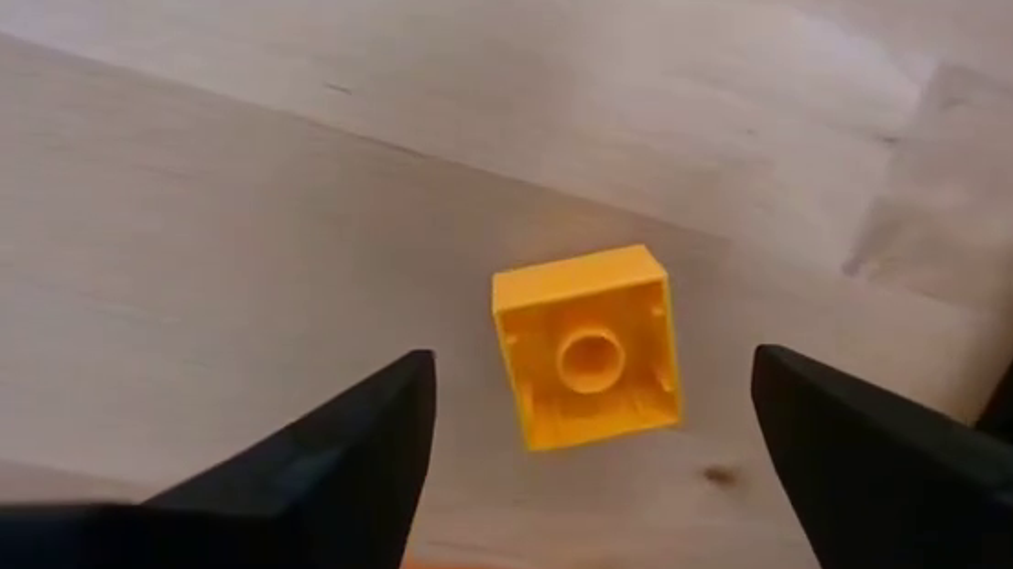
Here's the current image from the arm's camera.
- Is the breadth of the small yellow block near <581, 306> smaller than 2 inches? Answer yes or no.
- yes
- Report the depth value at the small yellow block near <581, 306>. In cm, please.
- That's 11.2 centimetres.
